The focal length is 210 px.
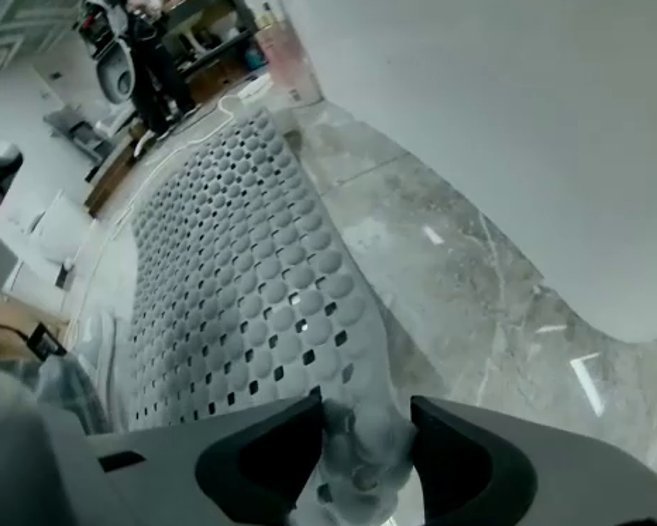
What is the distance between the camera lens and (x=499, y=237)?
132 mm

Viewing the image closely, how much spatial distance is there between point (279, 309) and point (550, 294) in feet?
0.59

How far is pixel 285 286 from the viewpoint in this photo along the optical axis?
13.1 centimetres

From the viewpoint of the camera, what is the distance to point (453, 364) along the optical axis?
10.5 cm

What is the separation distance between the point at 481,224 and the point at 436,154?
8.1 cm

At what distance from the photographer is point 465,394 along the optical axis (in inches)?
3.65

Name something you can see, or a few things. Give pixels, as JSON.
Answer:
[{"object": "bathtub", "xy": [560, 114]}, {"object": "mat", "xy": [220, 282]}]

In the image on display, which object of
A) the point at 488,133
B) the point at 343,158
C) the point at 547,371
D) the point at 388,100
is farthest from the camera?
the point at 343,158

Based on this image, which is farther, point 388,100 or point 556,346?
point 388,100

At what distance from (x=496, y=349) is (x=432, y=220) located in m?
0.11

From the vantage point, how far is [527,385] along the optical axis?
78 mm

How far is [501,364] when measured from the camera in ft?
0.30

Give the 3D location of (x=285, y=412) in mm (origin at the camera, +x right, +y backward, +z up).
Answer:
(-18, -69, -55)

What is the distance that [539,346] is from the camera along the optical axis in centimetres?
8.6

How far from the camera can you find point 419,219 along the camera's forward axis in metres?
0.17

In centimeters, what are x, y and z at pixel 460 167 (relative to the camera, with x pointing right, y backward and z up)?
(10.5, -15.1, 8.4)

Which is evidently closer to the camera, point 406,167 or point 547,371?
point 547,371

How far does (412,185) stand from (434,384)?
0.569 ft
